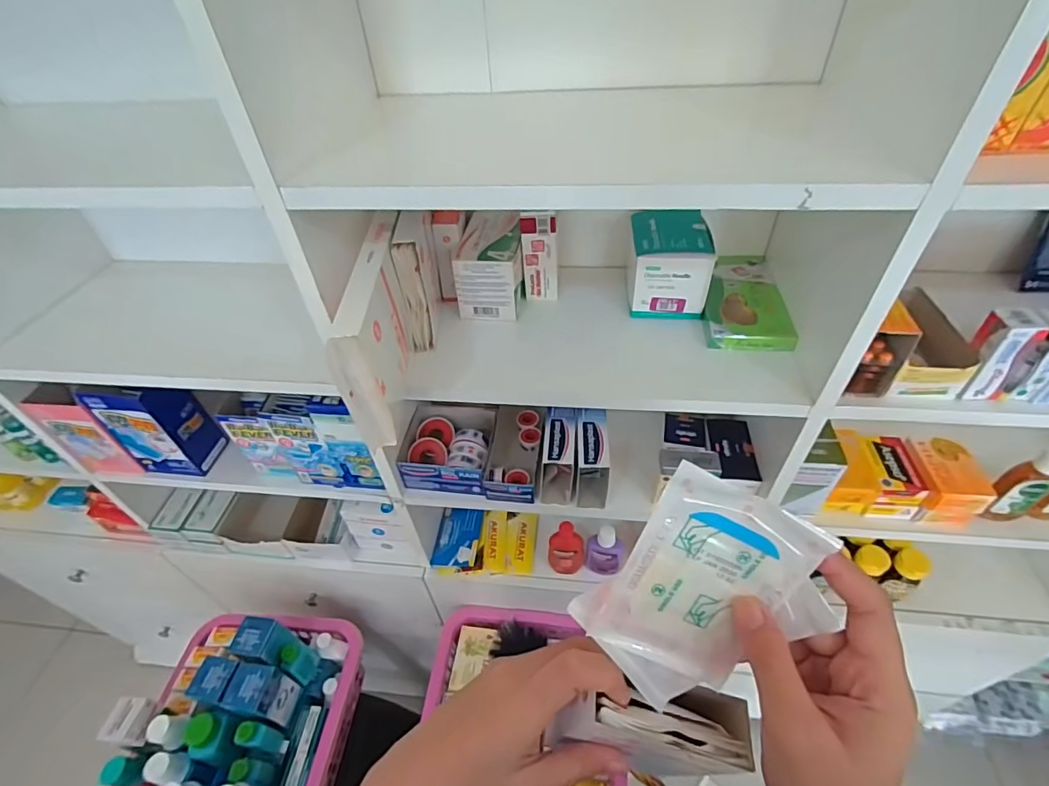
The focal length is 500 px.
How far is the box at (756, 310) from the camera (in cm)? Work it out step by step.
Edges: (702, 318), (791, 318)
Physical span ≈ 10.8 cm
Span in pixels = 791 - 702 = 89 px
Depth = focal length × physical span / span in pixels = 500 × 10.8 / 89 = 60.7 cm
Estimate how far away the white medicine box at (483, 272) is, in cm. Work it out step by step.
Edges: (487, 211), (487, 320)
Physical span ≈ 13.6 cm
Span in pixels = 320 - 211 = 109 px
Depth = focal length × physical span / span in pixels = 500 × 13.6 / 109 = 62.4 cm
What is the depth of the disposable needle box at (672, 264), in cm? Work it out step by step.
Edges: (671, 210), (671, 318)
Physical span ≈ 13.1 cm
Span in pixels = 318 - 210 = 108 px
Depth = focal length × physical span / span in pixels = 500 × 13.1 / 108 = 60.6 cm
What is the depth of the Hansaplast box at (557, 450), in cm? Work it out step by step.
Edges: (560, 408), (555, 504)
Physical span ≈ 13.0 cm
Span in pixels = √((560 - 555)² + (504 - 408)²) = 96 px
Depth = focal length × physical span / span in pixels = 500 × 13.0 / 96 = 67.7 cm
